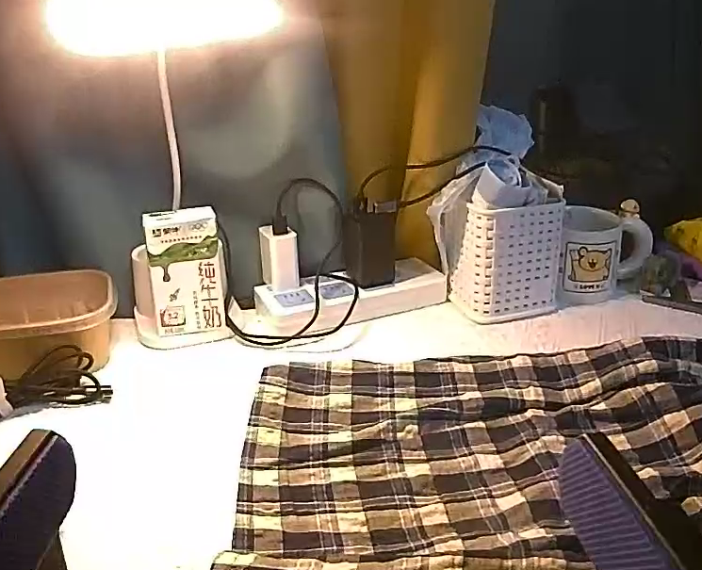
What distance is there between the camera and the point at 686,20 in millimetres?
756

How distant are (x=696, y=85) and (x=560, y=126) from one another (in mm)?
304

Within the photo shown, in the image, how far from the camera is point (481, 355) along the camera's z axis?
1.618ft

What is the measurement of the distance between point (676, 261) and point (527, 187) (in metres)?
0.223

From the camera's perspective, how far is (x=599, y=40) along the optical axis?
0.736 meters

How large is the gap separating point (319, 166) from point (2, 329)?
315mm

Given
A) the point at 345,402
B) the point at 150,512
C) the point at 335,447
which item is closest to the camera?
the point at 150,512

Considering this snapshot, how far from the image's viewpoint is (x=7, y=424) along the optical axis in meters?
0.376

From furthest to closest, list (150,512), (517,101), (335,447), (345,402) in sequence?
(517,101)
(345,402)
(335,447)
(150,512)

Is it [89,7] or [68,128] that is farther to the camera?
[68,128]

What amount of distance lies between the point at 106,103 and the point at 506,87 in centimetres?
51.5

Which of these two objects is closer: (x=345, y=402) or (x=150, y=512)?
(x=150, y=512)

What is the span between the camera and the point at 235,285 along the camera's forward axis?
1.898 ft

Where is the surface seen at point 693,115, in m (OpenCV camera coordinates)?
(0.574, -0.277, 0.818)

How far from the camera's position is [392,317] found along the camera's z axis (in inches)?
22.06

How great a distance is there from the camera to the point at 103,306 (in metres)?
0.456

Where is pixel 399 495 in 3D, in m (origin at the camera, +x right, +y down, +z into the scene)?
(0.030, 0.127, 0.337)

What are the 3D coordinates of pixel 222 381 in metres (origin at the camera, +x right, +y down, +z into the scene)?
(-0.102, 0.077, 0.454)

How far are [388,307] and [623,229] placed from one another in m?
0.276

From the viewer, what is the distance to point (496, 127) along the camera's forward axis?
1.965ft

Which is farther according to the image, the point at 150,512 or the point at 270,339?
the point at 270,339

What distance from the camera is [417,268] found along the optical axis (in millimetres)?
600

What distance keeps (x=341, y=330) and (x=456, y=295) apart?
12.4 cm
